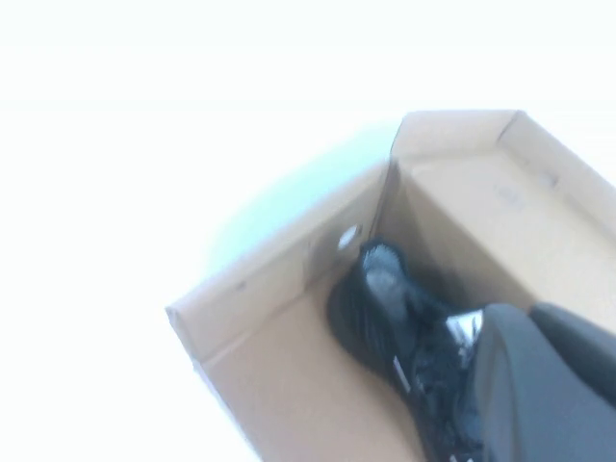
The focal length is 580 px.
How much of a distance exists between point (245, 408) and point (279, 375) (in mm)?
40

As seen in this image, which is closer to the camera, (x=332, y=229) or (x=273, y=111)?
(x=332, y=229)

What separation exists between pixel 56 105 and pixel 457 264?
50.3cm

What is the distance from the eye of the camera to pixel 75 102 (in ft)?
2.276

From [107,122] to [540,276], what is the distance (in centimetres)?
49.6

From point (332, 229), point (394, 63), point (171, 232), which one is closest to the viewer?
point (332, 229)

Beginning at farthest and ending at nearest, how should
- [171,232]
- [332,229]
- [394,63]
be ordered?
[394,63], [171,232], [332,229]

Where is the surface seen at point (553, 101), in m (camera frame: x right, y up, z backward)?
(0.269, 0.144, -0.619)

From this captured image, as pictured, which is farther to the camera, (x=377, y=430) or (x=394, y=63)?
(x=394, y=63)

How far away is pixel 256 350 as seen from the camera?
1.730ft

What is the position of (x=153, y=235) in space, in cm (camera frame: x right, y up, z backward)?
(-15.1, 0.2, -59.7)

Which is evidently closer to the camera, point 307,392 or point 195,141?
point 307,392

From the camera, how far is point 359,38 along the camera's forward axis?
0.738 m

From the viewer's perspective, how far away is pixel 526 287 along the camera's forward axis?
428mm

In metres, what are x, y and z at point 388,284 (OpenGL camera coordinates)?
(0.070, -0.037, -0.455)

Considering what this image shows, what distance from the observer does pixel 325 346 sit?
527mm

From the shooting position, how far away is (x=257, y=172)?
0.636 meters

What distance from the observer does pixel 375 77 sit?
70.5 centimetres

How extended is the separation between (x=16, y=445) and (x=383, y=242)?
352mm

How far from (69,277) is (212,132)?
0.735 ft

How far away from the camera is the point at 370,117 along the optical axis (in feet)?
2.208

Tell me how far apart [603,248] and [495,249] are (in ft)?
0.428

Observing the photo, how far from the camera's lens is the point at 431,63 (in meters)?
0.715
